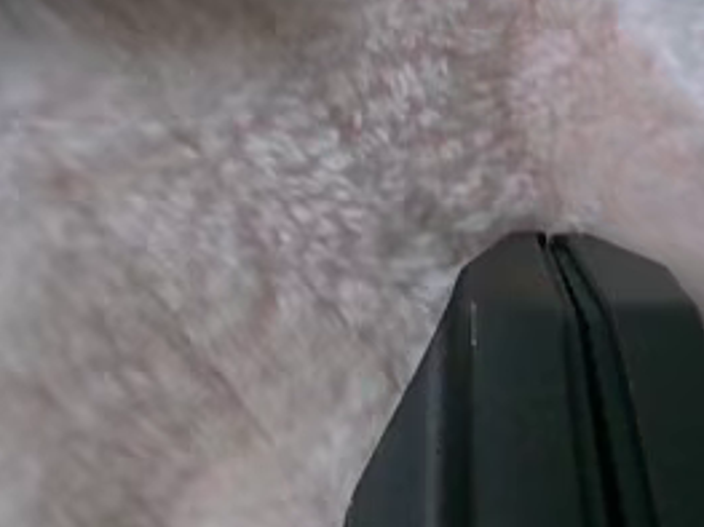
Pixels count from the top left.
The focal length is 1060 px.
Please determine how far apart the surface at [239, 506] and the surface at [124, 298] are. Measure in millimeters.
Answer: I'd say 21 mm.
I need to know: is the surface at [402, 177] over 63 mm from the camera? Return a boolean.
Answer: true
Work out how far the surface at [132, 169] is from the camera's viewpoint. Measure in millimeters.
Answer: It's 98 mm away.
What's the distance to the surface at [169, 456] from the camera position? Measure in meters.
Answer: Approximately 0.093 m.
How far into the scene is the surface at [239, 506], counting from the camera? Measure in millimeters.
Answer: Somewhere near 91 mm.
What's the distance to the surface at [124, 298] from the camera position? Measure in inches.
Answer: Maybe 3.8 in.
